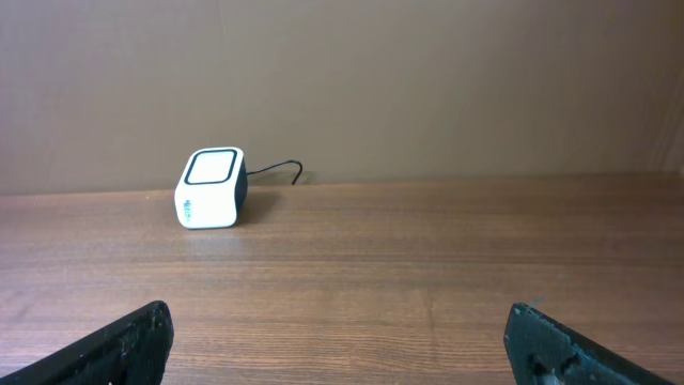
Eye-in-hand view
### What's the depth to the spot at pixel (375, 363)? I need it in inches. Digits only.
11.6

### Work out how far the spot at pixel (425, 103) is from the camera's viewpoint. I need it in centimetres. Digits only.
57.6

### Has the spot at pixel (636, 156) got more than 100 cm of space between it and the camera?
no

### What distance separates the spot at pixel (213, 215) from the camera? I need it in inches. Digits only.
20.0

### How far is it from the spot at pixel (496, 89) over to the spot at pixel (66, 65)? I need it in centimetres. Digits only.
72.5

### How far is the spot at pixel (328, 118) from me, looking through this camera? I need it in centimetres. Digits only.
60.0

